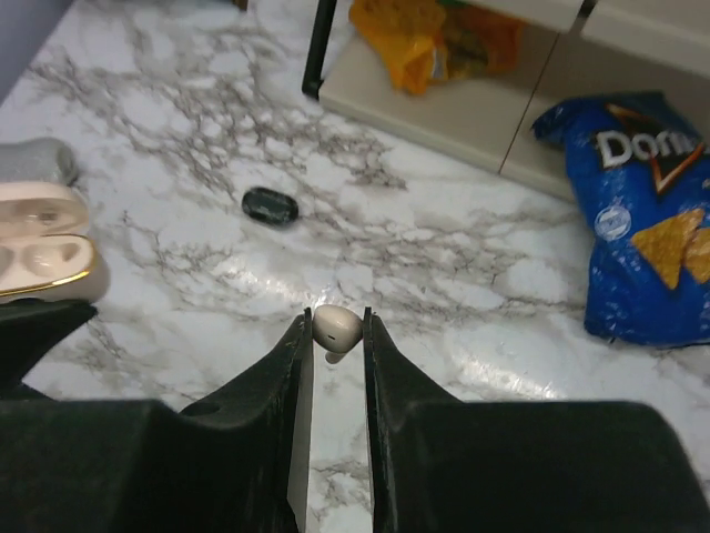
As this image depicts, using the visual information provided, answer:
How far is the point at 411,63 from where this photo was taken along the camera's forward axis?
0.443 m

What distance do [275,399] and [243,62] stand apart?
58.3 cm

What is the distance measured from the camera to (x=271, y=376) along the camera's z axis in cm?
9.2

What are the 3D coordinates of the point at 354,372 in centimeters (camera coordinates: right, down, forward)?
(-0.4, 10.8, 45.6)

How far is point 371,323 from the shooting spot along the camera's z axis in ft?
0.439

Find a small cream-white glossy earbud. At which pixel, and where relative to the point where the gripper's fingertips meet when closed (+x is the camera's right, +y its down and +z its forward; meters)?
(338, 329), offset (0.000, -0.001, -0.012)

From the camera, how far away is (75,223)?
6.60 inches

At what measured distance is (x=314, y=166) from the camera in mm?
520

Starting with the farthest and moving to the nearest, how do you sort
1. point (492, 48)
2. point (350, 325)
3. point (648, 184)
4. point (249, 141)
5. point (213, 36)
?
1. point (213, 36)
2. point (249, 141)
3. point (492, 48)
4. point (648, 184)
5. point (350, 325)

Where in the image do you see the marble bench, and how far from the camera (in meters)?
(466,278), 0.472 meters

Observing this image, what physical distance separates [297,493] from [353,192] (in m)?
0.434

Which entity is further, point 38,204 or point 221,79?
point 221,79

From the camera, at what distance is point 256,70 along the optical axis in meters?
0.561

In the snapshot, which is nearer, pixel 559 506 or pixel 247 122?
pixel 559 506

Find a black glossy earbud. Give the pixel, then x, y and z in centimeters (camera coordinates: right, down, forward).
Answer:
[269, 205], at (-9.9, -7.0, 48.4)

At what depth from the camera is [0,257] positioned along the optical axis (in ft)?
0.522

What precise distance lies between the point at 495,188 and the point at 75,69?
574 millimetres

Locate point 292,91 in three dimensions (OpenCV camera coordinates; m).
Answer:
(-0.083, -0.224, 0.548)

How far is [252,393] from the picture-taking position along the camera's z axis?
0.083 meters

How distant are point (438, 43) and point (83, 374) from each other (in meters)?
0.518
